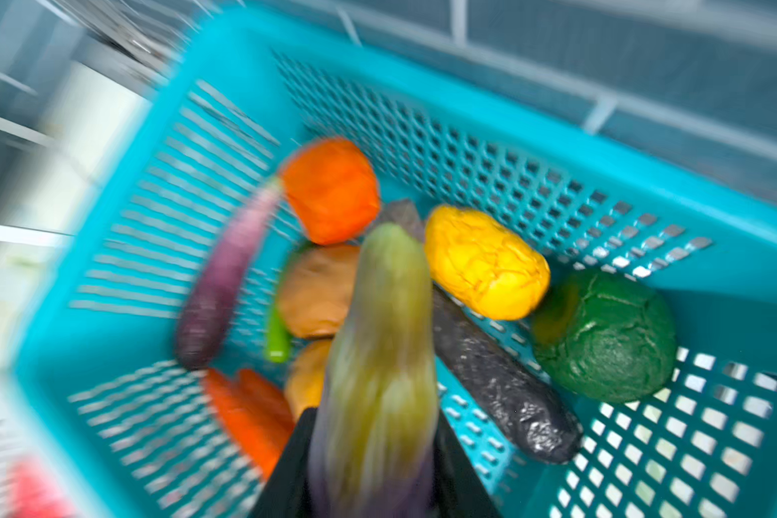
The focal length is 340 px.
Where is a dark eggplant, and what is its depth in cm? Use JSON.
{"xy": [498, 380], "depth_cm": 19.8}
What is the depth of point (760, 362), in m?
0.14
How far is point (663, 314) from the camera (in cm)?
16.6
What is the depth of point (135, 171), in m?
0.22
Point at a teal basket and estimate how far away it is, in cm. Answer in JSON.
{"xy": [503, 139], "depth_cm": 16.9}
